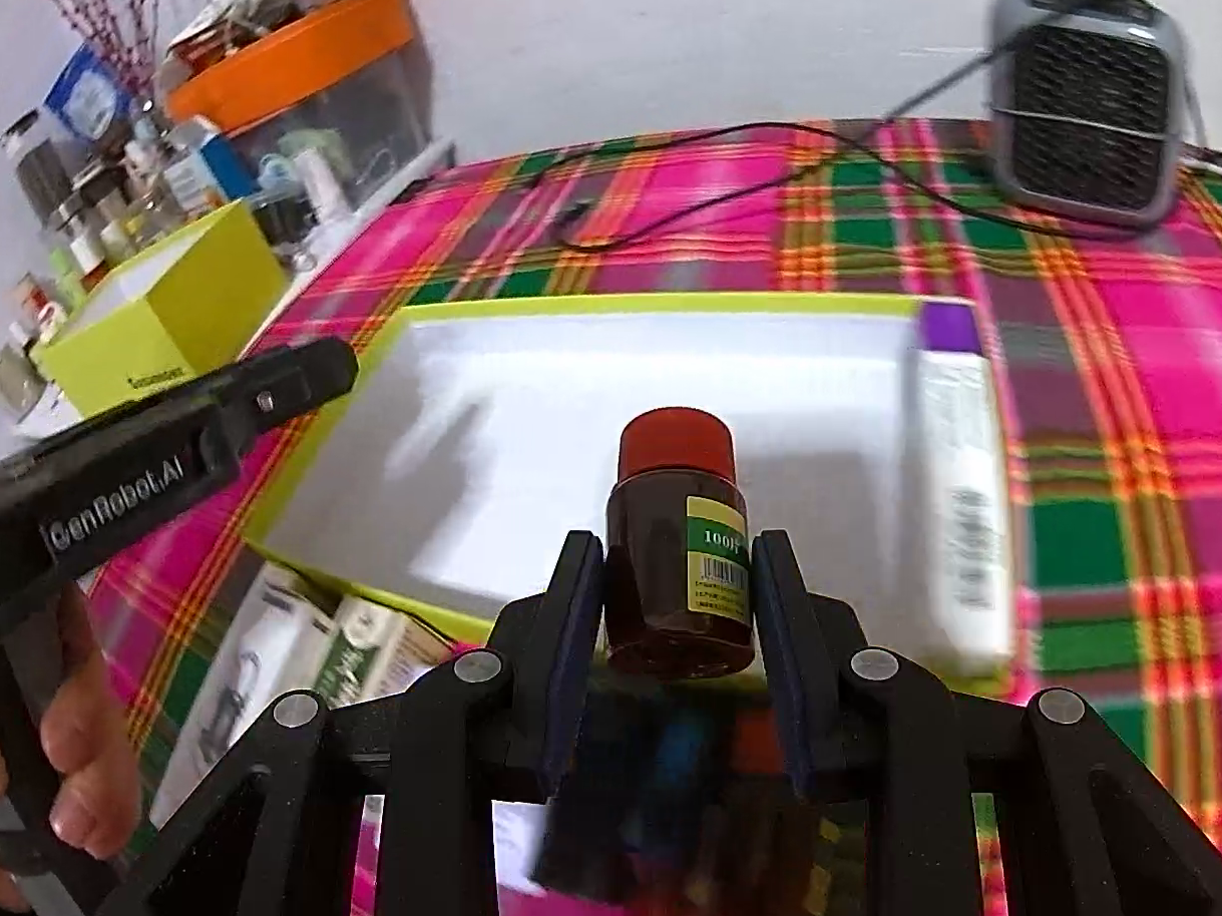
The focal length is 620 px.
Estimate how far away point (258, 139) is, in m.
0.520
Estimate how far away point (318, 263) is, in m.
0.493
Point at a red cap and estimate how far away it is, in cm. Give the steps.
Location: (663, 438)
Edge pixels: (620, 443), (732, 446)
Size in pixels = sqrt((732 - 620)^2 + (446 - 443)^2) = 112 px
Physical size ≈ 2.5 cm
Distance from the camera = focal length * physical size / size in pixels = 620 * 2.5 / 112 = 13.8 cm
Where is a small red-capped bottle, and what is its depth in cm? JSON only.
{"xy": [679, 532], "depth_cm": 11.6}
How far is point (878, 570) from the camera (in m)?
0.184
